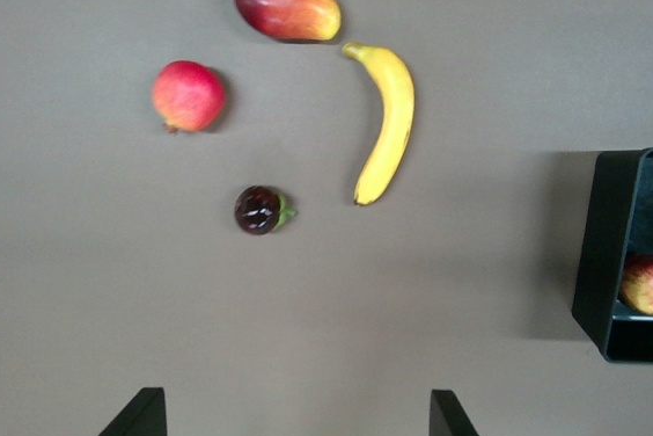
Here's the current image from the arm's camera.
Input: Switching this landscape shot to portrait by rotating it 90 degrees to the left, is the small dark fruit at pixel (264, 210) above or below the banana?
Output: Below
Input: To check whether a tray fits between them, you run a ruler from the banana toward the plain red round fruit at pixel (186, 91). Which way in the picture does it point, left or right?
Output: Left
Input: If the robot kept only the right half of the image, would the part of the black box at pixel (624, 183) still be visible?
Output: Yes
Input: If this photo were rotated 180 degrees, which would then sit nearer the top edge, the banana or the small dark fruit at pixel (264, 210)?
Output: The small dark fruit
